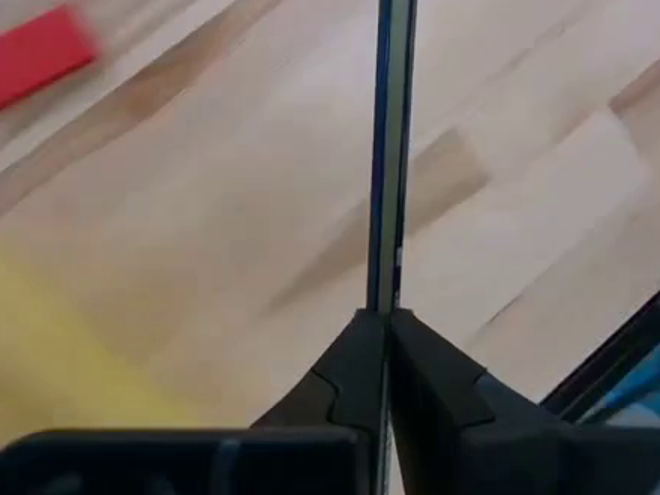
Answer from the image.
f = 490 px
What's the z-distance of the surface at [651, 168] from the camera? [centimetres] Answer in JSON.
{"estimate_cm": 23.6}

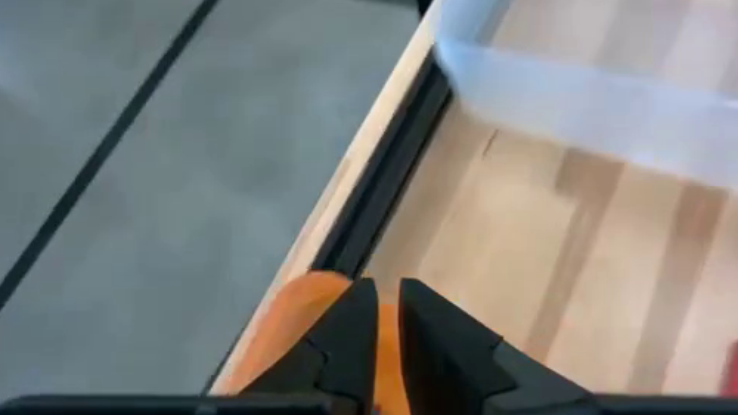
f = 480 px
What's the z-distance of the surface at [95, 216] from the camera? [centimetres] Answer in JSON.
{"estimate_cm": 144.7}

